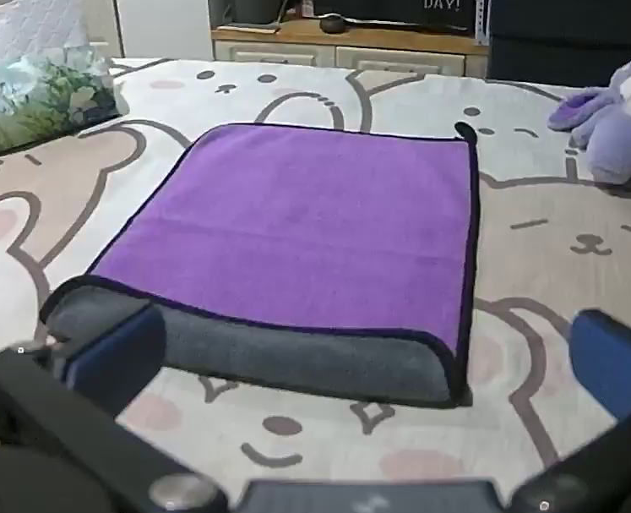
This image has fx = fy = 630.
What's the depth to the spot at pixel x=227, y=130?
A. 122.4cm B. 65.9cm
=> B.
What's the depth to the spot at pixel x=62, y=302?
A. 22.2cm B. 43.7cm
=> B.
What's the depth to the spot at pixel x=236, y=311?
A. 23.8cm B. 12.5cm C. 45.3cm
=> C.
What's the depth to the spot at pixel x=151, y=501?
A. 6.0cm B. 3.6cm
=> A.
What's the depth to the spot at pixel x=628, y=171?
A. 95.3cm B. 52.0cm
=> B.
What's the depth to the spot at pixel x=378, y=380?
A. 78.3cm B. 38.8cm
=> B.
